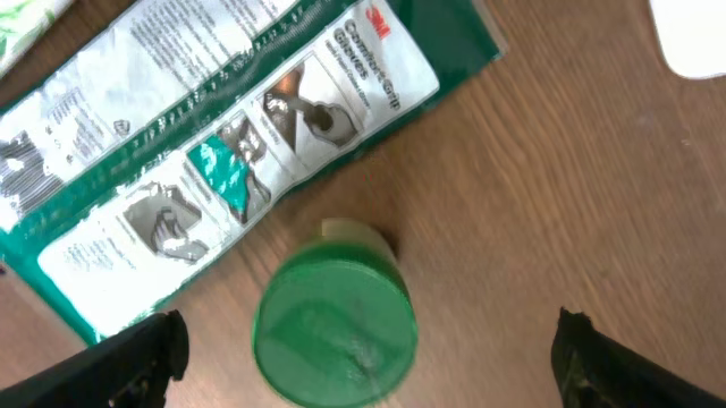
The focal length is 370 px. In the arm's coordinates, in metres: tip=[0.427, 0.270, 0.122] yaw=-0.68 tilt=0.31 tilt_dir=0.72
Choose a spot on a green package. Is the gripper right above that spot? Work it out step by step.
Green package: at (225, 95)
Going straight down, the gripper lands at: (353, 281)
Offset right in the image ≈ -0.066 m
Offset up in the image ≈ 0.078 m
Image right, in the arm's axes = (cos(yaw), sin(yaw)) = (cos(-0.68), sin(-0.68)) = (0.778, -0.629)
Image up, in the arm's axes = (-sin(yaw), cos(yaw)) = (0.629, 0.778)
Move = offset right × image right + offset up × image up = -0.066 × (0.778, -0.629) + 0.078 × (0.629, 0.778) = (-0.002, 0.102) m
New position = tip + move = (0.427, 0.270) + (-0.002, 0.102) = (0.425, 0.372) m
Length of the move = √((-0.002)² + 0.102²) = 0.102 m
Lined up (within 0.02 m)? 0.102 ≥ 0.02, so no
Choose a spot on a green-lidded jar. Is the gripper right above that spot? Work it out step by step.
Green-lidded jar: at (334, 332)
Going straight down, the gripper lands at: (353, 281)
Offset right in the image ≈ -0.007 m
Offset up in the image ≈ -0.020 m
Image right, in the arm's axes = (cos(yaw), sin(yaw)) = (cos(-0.68), sin(-0.68)) = (0.778, -0.629)
Image up, in the arm's axes = (-sin(yaw), cos(yaw)) = (0.629, 0.778)
Move = offset right × image right + offset up × image up = -0.007 × (0.778, -0.629) + (-0.020) × (0.629, 0.778) = (-0.018, -0.011) m
New position = tip + move = (0.427, 0.270) + (-0.018, -0.011) = (0.409, 0.259) m
Length of the move = √((-0.018)² + (-0.011)²) = 0.021 m
Lined up (within 0.02 m)? 0.021 ≥ 0.02, so no
